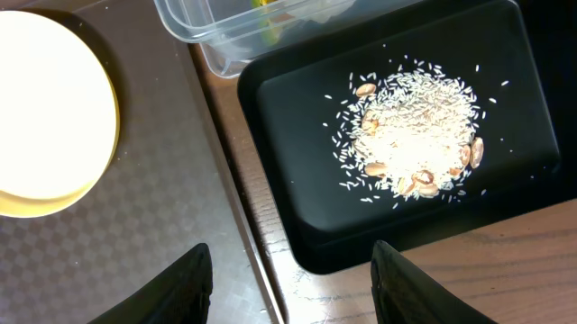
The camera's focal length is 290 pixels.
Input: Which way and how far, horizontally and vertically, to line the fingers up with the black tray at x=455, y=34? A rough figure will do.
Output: Right: 15 centimeters; up: 7 centimeters
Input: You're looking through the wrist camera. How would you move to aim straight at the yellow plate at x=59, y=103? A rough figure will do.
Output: Left: 22 centimeters; up: 1 centimeter
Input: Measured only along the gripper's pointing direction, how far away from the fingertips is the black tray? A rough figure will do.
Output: About 21 centimeters
